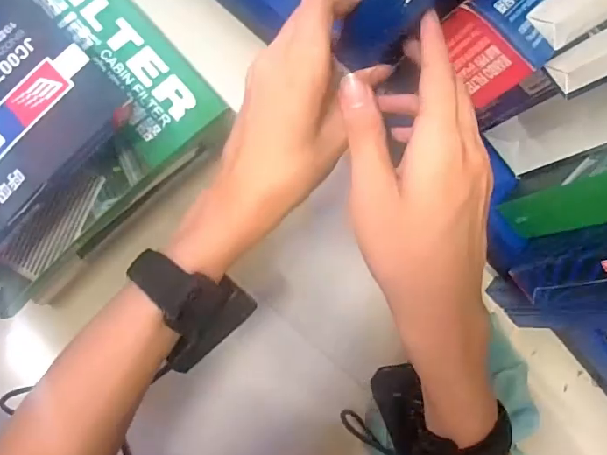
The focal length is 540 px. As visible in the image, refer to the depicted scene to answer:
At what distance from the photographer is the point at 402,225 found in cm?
26.1

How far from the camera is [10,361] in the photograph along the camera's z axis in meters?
0.473

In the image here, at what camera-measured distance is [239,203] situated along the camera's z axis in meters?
0.305

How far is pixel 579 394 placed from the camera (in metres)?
0.618

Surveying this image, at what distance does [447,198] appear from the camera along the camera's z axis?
0.846ft

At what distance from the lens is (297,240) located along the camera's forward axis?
56.3cm

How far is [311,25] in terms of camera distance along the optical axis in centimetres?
28.8

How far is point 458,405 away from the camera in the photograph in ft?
0.890

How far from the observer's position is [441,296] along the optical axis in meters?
0.261
